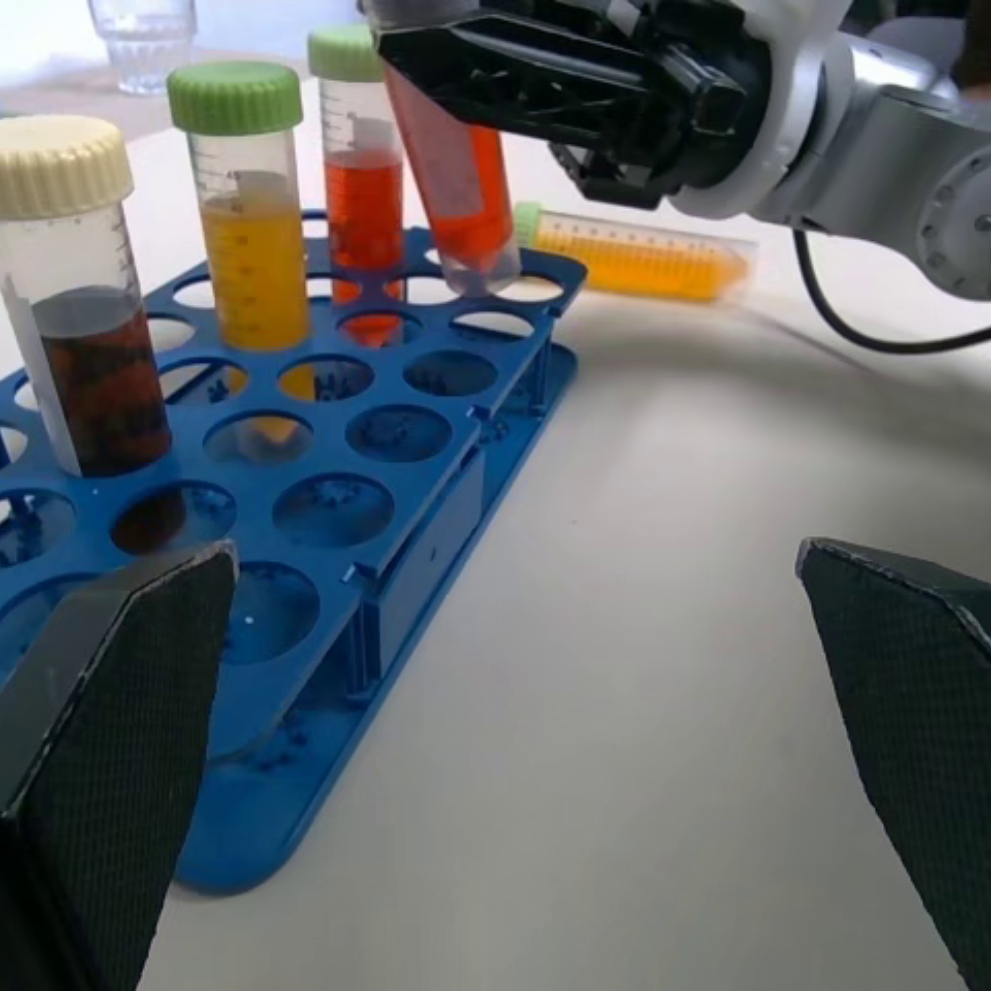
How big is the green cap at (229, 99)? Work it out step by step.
Physical size ≈ 3.4 cm
Edge pixels: (170, 99), (300, 99)
Apparent size = 300 − 170 = 130 px
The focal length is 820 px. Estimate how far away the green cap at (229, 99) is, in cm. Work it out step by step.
Distance = focal length × physical size / apparent size = 820 × 3.4 / 130 = 21.4 cm
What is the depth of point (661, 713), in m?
0.198
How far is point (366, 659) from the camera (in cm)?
19.1
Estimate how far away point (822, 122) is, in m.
0.255
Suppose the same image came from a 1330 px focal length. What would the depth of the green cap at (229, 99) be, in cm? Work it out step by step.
Distance = focal length × physical size / apparent size = 1330 × 3.4 / 130 = 34.8 cm
